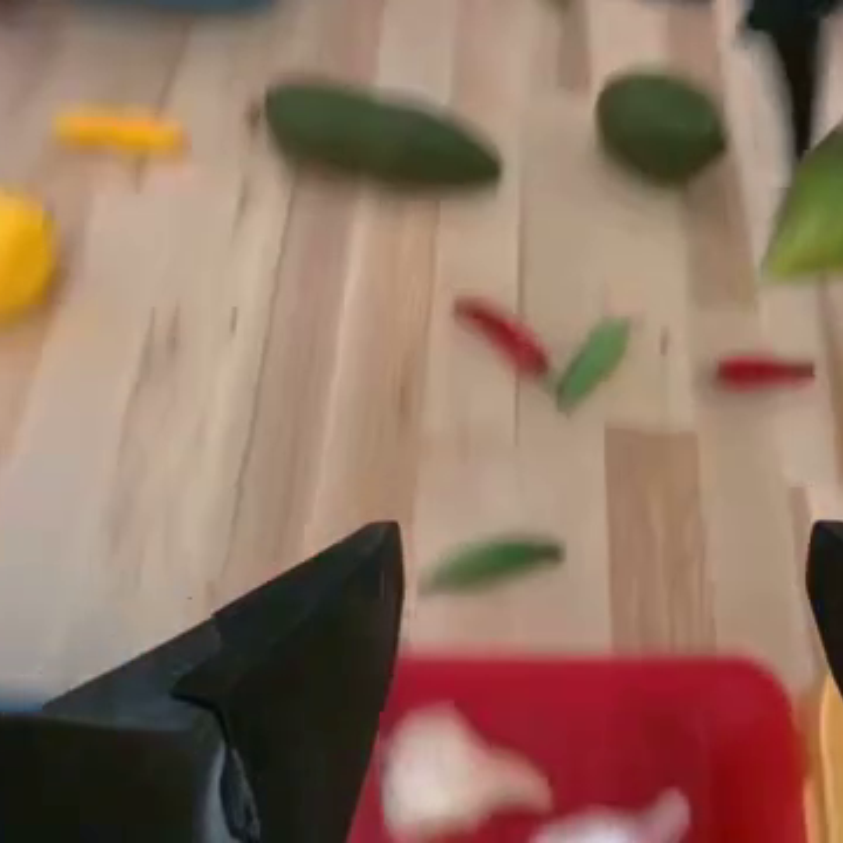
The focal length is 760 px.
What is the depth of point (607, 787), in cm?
29.4
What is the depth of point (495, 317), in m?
0.38
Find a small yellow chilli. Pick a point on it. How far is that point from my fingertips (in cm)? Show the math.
Where the fingertips would meet: pixel (607, 562), depth ≈ 11.0 cm
Small yellow chilli: pixel (120, 129), depth ≈ 39.4 cm
Ahead = object depth - fingertip depth = 39.4 - 11.0 = 28.4 cm
Right of the fingertips ≈ -22.8 cm
Down from the fingertips ≈ -17.6 cm
Distance = √(ahead² + right² + down²) = √(28.4² + (-22.8)² + (-17.6)²) = 40.4 cm
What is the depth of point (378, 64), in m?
0.45
